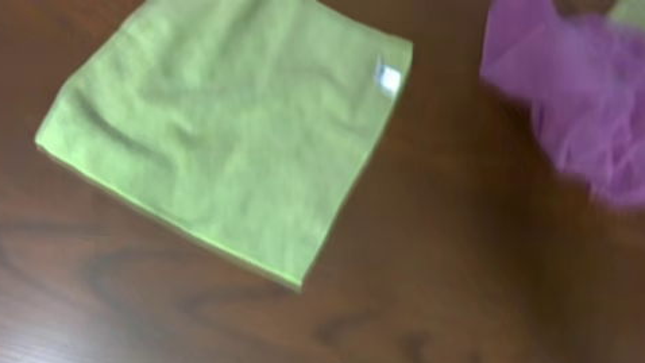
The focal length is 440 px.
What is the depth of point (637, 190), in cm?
50.7
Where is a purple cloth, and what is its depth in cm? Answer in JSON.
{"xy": [633, 93], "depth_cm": 48.1}
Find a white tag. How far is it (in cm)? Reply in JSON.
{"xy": [387, 73], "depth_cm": 49.9}
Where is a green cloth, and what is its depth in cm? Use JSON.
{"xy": [220, 114], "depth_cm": 45.4}
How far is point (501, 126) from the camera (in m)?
0.52
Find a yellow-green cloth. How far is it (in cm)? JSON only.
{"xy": [642, 19], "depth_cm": 56.2}
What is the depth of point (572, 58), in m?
0.47
